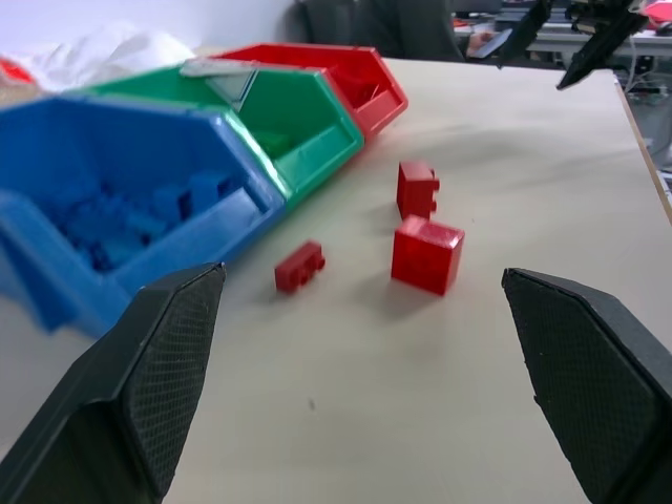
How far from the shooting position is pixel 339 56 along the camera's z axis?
448 millimetres

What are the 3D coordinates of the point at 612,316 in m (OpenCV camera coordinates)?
(0.047, 0.011, 0.070)

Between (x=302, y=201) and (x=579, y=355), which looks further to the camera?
(x=302, y=201)

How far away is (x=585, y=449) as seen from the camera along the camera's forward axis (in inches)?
2.75

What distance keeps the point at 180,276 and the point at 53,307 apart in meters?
0.150

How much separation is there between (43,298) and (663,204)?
0.407m

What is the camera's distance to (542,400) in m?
0.084

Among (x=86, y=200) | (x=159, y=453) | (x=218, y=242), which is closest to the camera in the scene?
(x=159, y=453)

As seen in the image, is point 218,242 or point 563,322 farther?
point 218,242

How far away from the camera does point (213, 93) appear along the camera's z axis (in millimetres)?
376

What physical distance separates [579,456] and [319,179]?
24.2 centimetres

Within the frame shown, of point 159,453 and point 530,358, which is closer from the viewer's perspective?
point 159,453

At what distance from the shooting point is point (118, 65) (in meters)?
0.598

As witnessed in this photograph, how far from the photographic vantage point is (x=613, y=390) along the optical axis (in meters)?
0.064

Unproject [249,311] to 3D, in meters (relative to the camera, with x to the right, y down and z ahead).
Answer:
(-0.047, 0.031, 0.223)

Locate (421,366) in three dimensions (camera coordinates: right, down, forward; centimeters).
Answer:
(3.9, 5.2, 18.8)

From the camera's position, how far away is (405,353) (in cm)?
19.5

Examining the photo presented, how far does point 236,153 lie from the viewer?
9.29 inches

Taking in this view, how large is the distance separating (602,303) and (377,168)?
30.9cm

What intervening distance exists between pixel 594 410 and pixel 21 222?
0.211m

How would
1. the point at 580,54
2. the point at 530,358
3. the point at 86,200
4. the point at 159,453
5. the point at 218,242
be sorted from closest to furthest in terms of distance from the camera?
the point at 159,453
the point at 530,358
the point at 218,242
the point at 86,200
the point at 580,54

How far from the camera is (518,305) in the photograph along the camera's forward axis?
9.7 centimetres

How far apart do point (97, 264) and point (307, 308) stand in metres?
0.128
